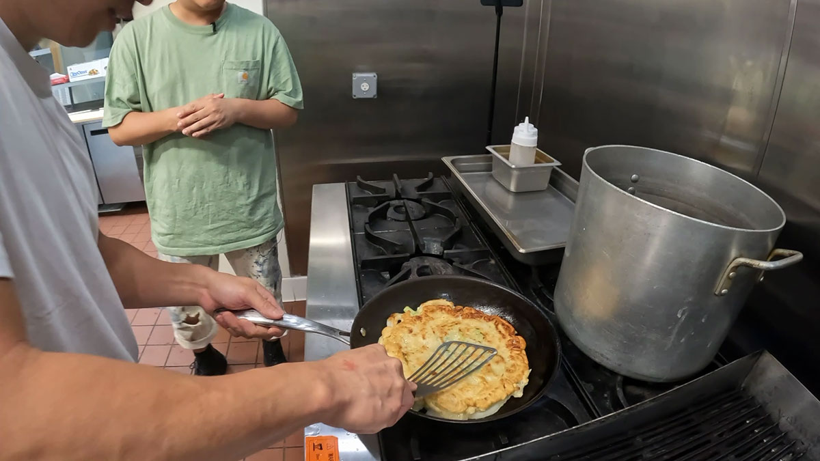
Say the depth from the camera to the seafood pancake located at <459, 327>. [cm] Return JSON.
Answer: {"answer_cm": 83.5}
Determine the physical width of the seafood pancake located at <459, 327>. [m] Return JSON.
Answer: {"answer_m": 0.217}
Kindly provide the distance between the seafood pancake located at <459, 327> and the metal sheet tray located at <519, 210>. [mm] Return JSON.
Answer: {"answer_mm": 368}
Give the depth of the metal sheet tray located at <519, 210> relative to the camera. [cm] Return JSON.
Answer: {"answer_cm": 111.7}
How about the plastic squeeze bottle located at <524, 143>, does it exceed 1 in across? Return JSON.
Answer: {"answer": true}
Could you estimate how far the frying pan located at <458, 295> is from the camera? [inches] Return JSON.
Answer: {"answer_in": 36.3}
